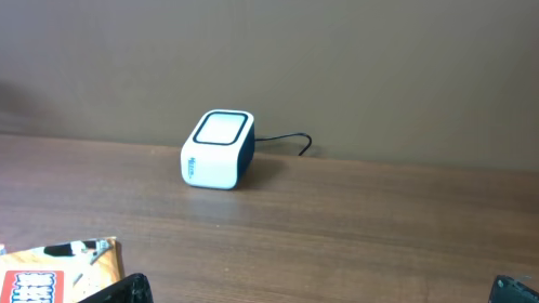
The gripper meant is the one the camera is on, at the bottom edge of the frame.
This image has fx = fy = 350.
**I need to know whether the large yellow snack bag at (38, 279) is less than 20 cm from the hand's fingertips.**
No.

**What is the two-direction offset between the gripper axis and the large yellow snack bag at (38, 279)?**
Left 24.7 cm, then down 14.7 cm.

